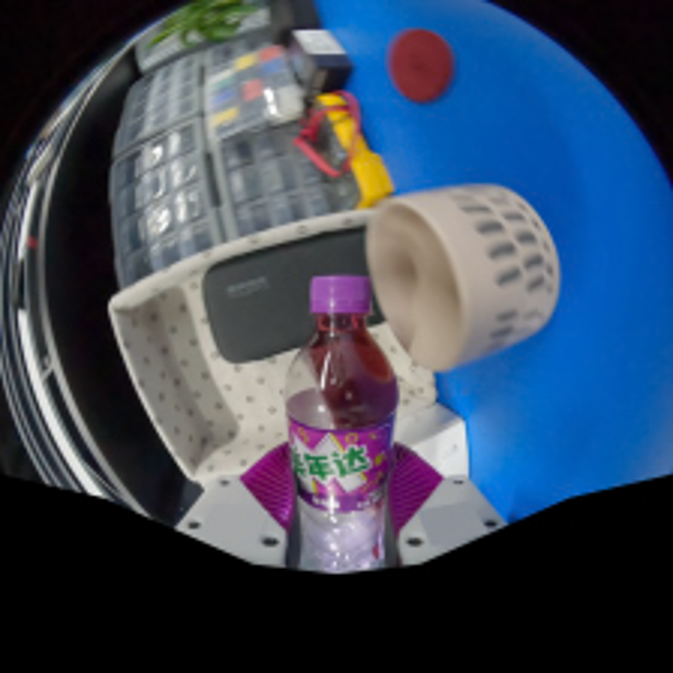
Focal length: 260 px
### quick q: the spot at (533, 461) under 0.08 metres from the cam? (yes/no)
no

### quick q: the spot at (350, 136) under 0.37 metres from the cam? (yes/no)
yes

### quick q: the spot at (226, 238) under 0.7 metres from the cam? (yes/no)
yes

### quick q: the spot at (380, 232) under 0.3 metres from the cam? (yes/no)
yes

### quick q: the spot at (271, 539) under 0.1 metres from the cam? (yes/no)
yes

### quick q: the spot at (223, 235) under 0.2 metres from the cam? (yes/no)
no

